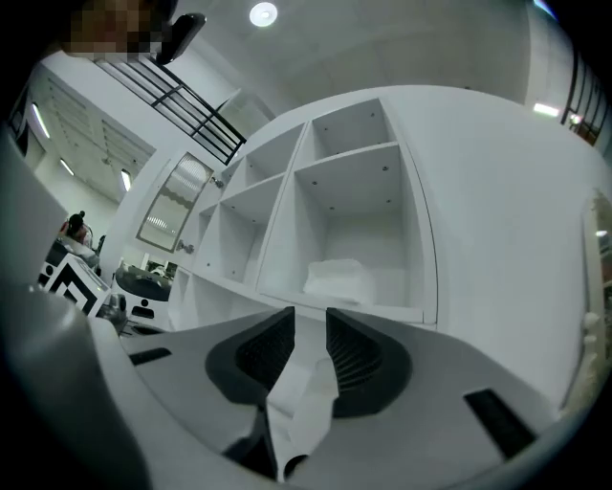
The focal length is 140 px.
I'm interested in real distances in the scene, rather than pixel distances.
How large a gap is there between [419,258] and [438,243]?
0.144 feet

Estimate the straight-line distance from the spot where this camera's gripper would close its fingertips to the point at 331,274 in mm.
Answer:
118

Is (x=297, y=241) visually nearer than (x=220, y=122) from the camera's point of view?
Yes

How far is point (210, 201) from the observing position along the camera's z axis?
80.9cm

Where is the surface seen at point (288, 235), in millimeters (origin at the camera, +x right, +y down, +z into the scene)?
(-46, -14, 338)

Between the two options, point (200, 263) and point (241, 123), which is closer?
point (200, 263)

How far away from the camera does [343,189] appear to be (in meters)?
0.403

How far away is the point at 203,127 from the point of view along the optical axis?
1.813 metres

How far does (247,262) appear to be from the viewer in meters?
0.710

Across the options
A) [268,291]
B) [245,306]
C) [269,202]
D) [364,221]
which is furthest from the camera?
[245,306]

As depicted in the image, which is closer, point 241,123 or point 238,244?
point 238,244

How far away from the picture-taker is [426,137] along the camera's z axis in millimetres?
453

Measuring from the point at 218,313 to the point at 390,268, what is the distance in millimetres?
711

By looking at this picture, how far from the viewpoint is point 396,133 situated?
0.245 m

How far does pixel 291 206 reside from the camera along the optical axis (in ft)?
1.157

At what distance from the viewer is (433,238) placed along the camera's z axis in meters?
0.154

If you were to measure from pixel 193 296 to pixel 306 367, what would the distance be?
50.2 centimetres

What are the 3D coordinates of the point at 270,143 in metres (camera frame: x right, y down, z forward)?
(-0.186, -0.487, 0.622)

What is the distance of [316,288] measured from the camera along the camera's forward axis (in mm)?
218

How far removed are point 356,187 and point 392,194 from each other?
4.32 inches

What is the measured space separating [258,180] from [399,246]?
790 mm

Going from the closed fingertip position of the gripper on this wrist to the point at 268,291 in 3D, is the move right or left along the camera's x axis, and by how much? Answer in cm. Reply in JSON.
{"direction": "left", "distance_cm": 6.5}

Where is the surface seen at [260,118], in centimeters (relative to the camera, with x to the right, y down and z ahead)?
(-130.3, -340.3, 316.0)

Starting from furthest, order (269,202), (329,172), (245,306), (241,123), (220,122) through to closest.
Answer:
(241,123) > (220,122) > (245,306) > (269,202) > (329,172)

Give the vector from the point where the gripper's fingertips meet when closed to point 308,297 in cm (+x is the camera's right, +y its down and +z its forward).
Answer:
(0.8, 3.0, 10.3)

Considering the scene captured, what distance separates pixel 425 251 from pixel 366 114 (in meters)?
0.543

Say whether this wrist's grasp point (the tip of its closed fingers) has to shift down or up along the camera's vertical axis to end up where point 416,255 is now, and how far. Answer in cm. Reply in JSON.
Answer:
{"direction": "up", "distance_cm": 3.1}
